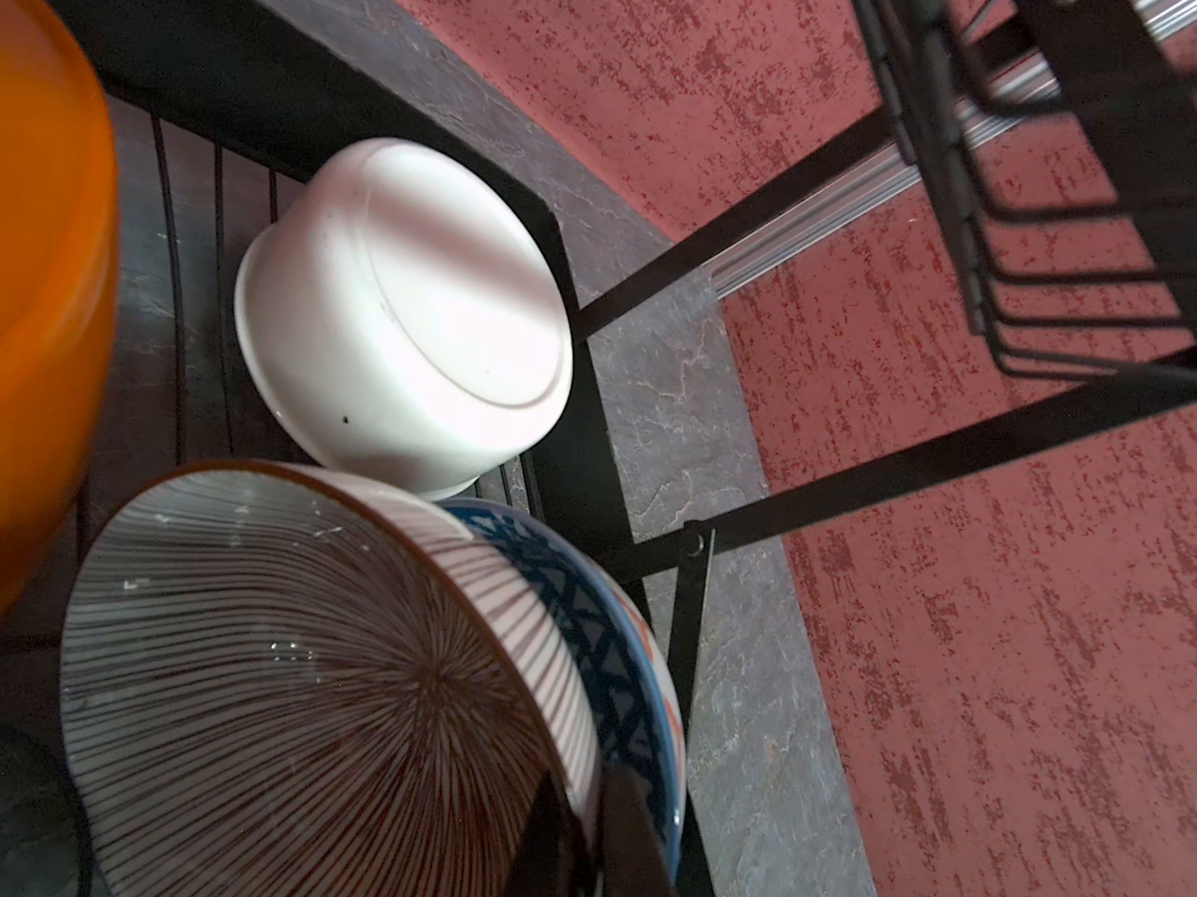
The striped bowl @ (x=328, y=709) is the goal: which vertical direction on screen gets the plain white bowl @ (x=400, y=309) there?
down
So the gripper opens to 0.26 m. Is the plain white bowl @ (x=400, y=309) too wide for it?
Nope.
